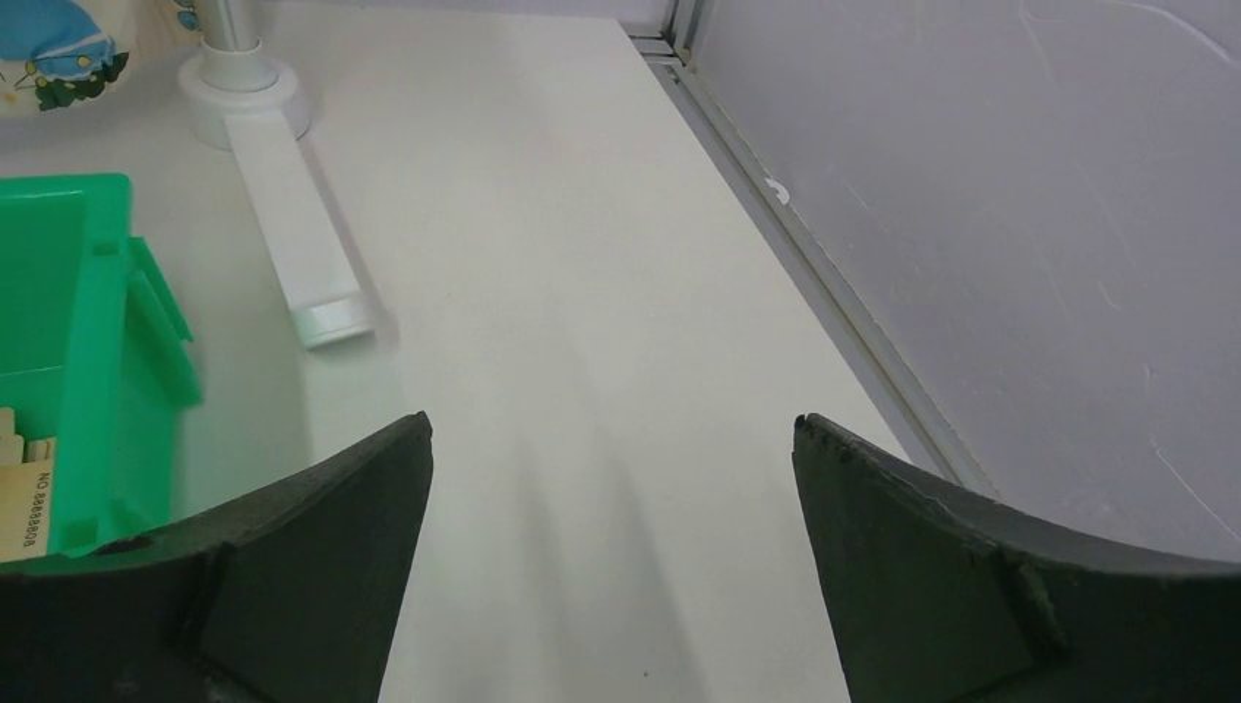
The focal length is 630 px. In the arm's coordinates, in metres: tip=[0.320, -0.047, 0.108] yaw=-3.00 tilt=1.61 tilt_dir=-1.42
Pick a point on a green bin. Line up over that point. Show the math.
Green bin: at (75, 337)
Spot straight below the gripper: (559, 581)
Offset right in the image ≈ -0.137 m
Offset up in the image ≈ 0.024 m
Image right, in the arm's axes = (cos(yaw), sin(yaw)) = (cos(-3.00), sin(-3.00)) = (-0.990, -0.141)
Image up, in the arm's axes = (-sin(yaw), cos(yaw)) = (0.141, -0.990)
Move = offset right · image right + offset up · image up = -0.137 · (-0.990, -0.141) + 0.024 · (0.141, -0.990) = (0.139, -0.004) m
Target = tip + move = (0.320, -0.047) + (0.139, -0.004) = (0.459, -0.051) m
Distance to move = √(0.139² + (-0.004)²) = 0.139 m
Lined up already (within 0.02 m)? 0.139 ≥ 0.02, so no
